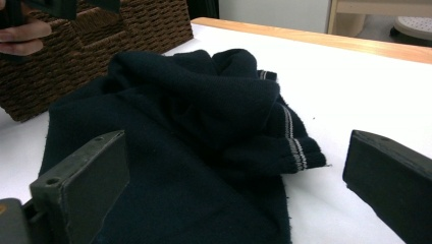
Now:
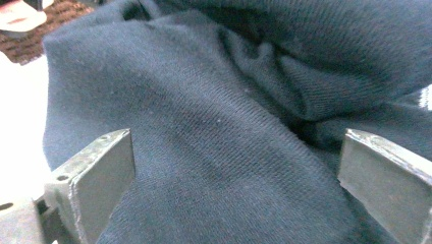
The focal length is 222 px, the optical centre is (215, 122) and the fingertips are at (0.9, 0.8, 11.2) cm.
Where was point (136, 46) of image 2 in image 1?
[108, 109]
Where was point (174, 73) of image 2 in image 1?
[130, 125]
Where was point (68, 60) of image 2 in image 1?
[65, 120]
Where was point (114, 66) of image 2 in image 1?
[94, 122]
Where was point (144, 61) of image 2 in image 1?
[112, 118]
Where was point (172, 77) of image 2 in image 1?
[128, 127]
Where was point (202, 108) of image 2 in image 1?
[145, 144]
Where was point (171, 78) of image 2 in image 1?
[128, 128]
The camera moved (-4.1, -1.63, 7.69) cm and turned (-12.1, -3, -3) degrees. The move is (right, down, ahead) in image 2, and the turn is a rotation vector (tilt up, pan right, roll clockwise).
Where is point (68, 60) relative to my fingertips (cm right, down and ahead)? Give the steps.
In image 1: (65, 120)
Lens distortion: small, but there's too little parallax to triangulate reliably
Depth by eye ≈ 15.8 cm
Right of the camera = (x − centre x) × depth / focal length = (68 − 215) × 15.8 / 222 = -10.5 cm
Down from the camera = (y − centre y) × depth / focal length = (60 − 122) × 15.8 / 222 = -4.4 cm
From the fingertips = (right, down, depth) − fingertips = (-10.5, -4.4, 15.8) − (0.9, 0.8, 11.2) = (-11.4, -5.2, 4.6) cm
Between the fingers? no
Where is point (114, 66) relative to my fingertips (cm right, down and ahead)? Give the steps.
In image 1: (94, 122)
Lens distortion: small
With the camera's turn undone = (94, 122) rotated by (12.1, 3, 3) degrees = (107, 69)
Disparity in x = 107 − 114 = -7 px, too small to triangulate
Depth by eye ≈ 14.3 cm
Right of the camera = (x − centre x) × depth / focal length = (114 − 215) × 14.3 / 222 = -6.5 cm
Down from the camera = (y − centre y) × depth / focal length = (66 − 122) × 14.3 / 222 = -3.6 cm
From the fingertips = (right, down, depth) − fingertips = (-6.5, -3.6, 14.3) − (0.9, 0.8, 11.2) = (-7.4, -4.4, 3.1) cm
Between the fingers? no
